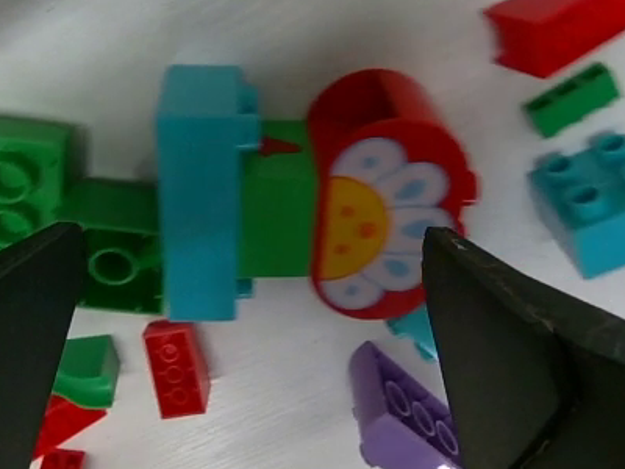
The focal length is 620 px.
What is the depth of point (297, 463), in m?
0.259
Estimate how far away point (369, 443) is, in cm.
20.4
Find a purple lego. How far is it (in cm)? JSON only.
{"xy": [405, 426], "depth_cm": 20.5}
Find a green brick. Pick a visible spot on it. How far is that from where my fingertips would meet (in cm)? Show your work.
Where the fingertips would meet: pixel (249, 239), depth ≈ 14.9 cm
Green brick: pixel (589, 89), depth ≈ 16.8 cm
Forward = object depth - fingertip depth = 16.8 - 14.9 = 1.9 cm
Right of the fingertips ≈ 9.3 cm
Down from the fingertips ≈ -3.9 cm
Straight-line distance = sqrt(forward^2 + right^2 + down^2) = sqrt(1.9^2 + 9.3^2 + (-3.9)^2) = 10.3 cm
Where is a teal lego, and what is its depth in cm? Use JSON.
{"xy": [611, 204], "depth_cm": 16.3}
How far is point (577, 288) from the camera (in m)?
0.214
